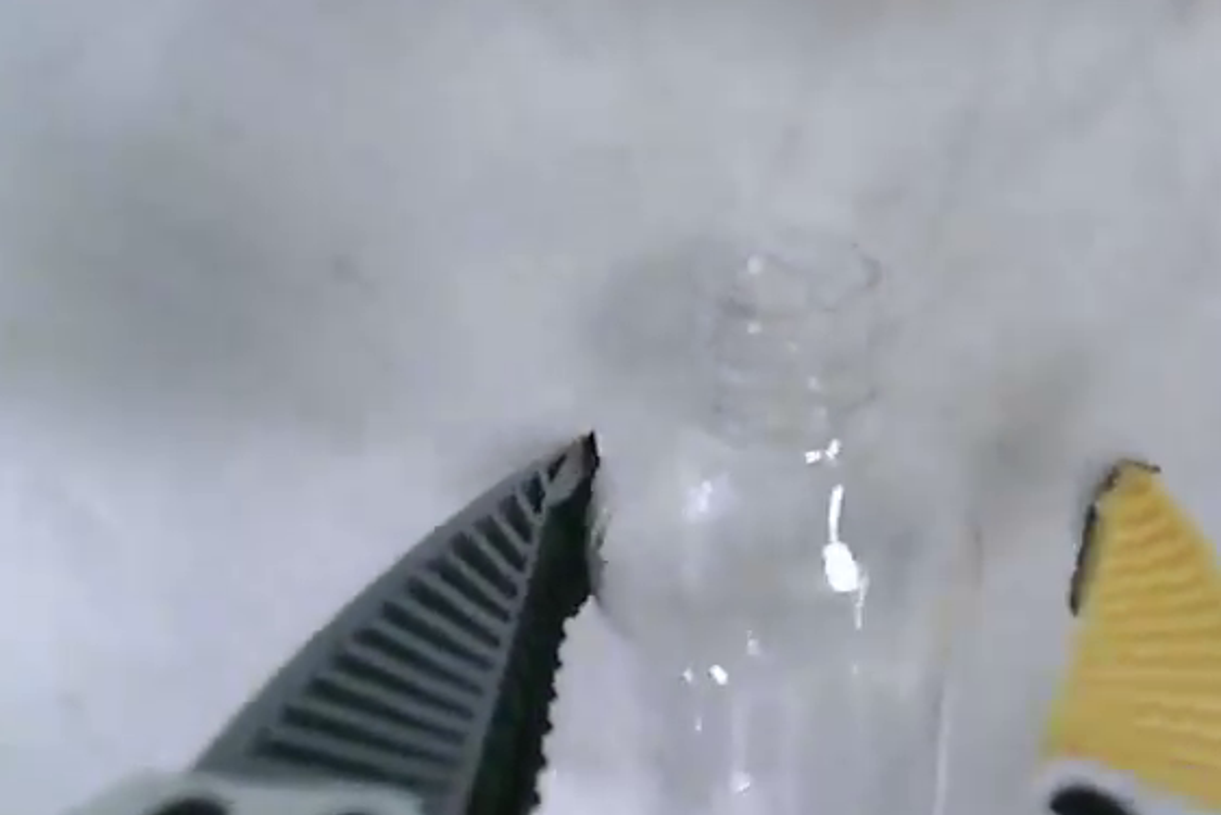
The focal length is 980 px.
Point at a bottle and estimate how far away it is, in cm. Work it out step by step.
Pixel: (768, 583)
Edge pixels: (598, 533), (937, 533)
Size in pixels = 937 − 598 = 339 px
Real size ≈ 4.5 cm
Distance from the camera = focal length × real size ÷ size in pixels = 980 × 4.5 ÷ 339 = 13.0 cm
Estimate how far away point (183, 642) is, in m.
0.145
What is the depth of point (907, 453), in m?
0.125
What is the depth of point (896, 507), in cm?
12.6
